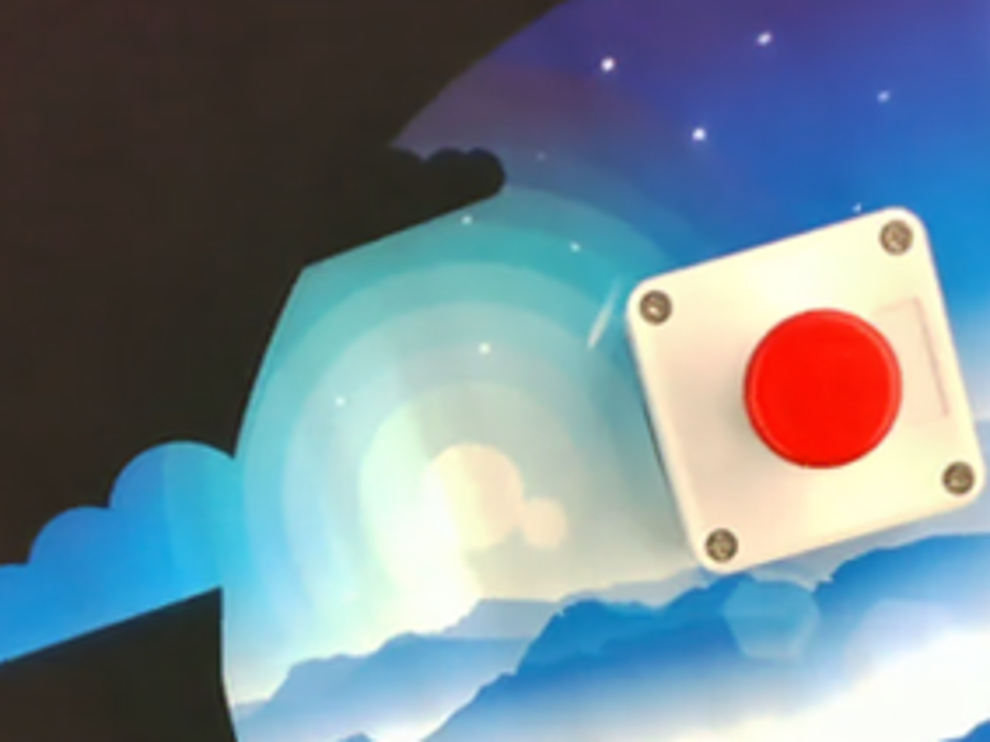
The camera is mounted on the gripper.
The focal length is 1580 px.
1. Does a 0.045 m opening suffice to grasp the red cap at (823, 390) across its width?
yep
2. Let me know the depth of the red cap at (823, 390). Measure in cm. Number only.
33.9
